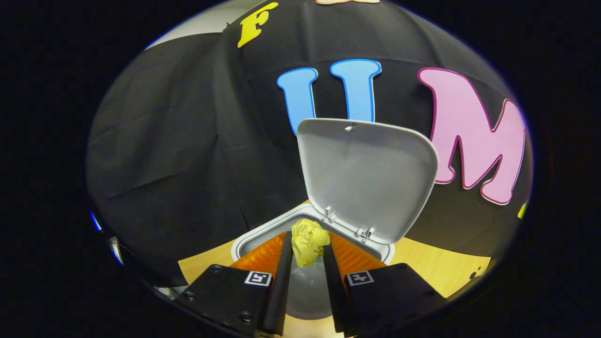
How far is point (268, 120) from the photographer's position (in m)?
0.45

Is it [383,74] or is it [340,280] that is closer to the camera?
[340,280]

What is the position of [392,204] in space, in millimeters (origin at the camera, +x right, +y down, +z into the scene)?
(106, 41, 147)

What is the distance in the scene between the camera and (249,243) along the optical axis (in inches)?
8.48

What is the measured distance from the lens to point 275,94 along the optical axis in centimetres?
37.8

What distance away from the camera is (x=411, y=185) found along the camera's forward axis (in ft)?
0.39

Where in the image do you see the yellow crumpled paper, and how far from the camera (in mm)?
[307, 239], 117 mm

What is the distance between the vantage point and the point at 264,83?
1.177ft

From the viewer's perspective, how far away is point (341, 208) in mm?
228

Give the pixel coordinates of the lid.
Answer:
(366, 178)

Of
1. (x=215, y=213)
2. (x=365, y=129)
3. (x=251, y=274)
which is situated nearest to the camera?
(x=251, y=274)

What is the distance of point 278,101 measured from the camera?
1.291 ft

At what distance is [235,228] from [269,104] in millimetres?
881

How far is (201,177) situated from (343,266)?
31.19 inches

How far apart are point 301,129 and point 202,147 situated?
0.54m

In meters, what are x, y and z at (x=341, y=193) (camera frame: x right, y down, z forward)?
(0.058, 0.034, 0.213)

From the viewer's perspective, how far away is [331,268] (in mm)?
80

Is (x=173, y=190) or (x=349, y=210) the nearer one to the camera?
(x=349, y=210)

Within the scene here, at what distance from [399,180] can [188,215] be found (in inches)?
40.70
